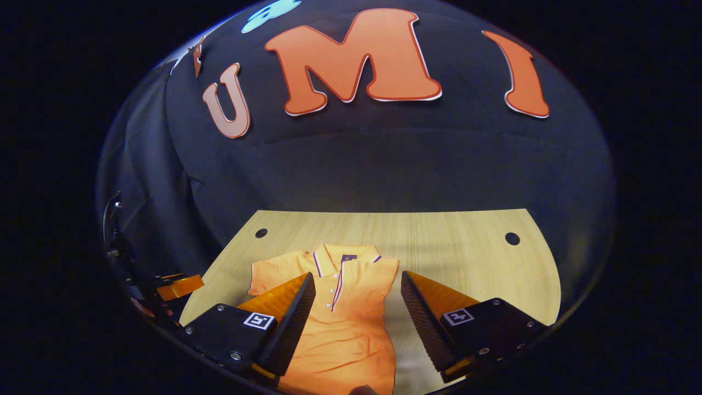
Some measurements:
range to the table at column 471, row 252: 14 inches
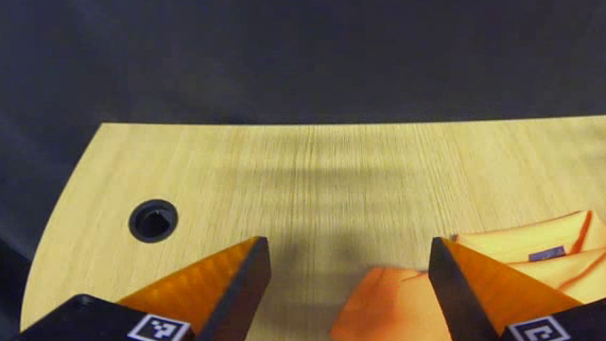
range to the pale wooden worktop at column 349, row 174: 14 inches
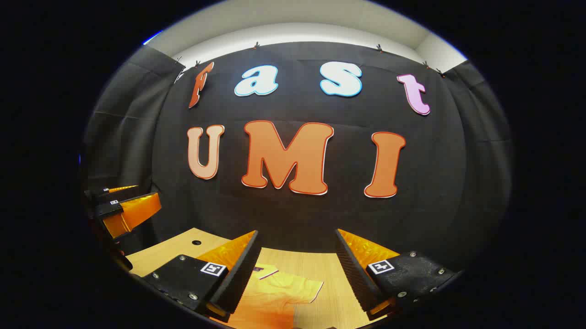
range to the desk at column 316, row 260: 21 inches
